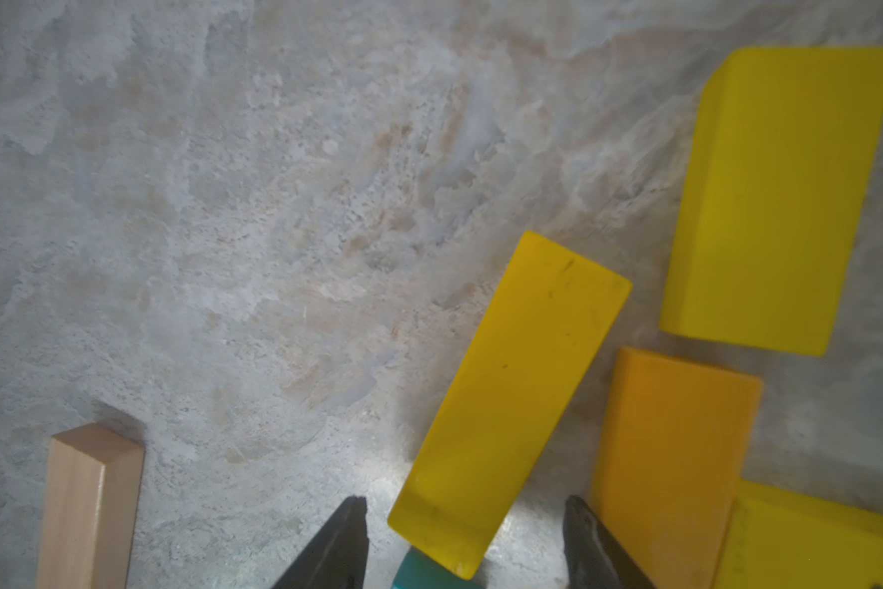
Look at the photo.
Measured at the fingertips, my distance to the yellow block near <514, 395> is 4 centimeters.
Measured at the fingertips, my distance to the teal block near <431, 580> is 3 centimeters.
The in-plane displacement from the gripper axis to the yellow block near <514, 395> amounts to 1 centimeter to the right and 3 centimeters up.
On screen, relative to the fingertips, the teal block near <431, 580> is lower.
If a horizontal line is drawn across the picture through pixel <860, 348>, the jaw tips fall below it.
